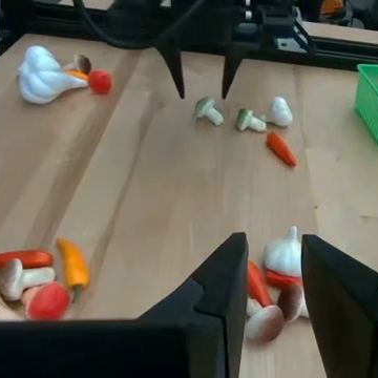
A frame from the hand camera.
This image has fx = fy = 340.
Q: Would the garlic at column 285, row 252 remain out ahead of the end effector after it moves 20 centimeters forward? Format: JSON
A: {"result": false}
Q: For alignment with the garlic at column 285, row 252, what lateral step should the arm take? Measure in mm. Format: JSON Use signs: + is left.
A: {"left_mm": -24}
